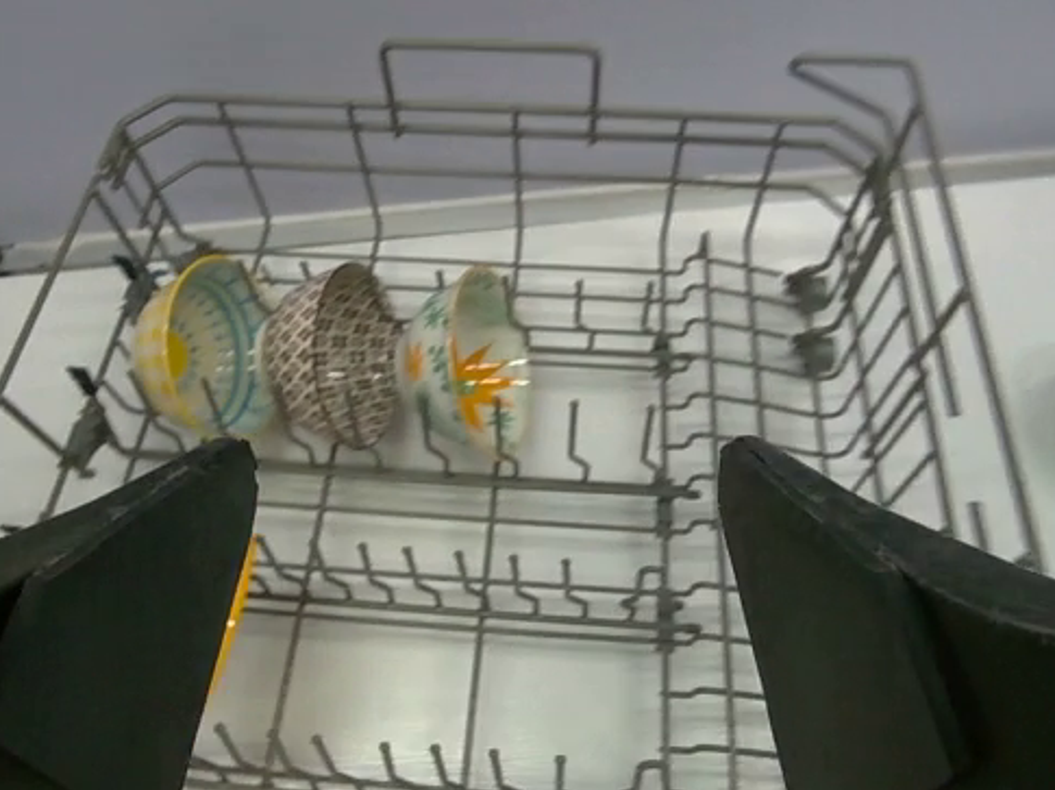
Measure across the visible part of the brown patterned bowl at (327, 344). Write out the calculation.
True size ≈ 10.6 cm
Opposite edges: (300, 286), (377, 440)
Apparent size = √((377 − 300)² + (440 − 286)²) = 172 px
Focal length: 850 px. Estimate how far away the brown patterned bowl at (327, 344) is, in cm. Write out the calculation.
Distance = focal length × true size ÷ apparent size = 850 × 10.6 ÷ 172 = 52.4 cm
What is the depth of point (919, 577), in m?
0.08
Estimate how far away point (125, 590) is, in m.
0.10
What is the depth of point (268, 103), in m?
0.56
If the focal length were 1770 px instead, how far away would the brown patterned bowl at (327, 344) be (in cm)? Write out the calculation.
Distance = focal length × true size ÷ apparent size = 1770 × 10.6 ÷ 172 = 109.1 cm
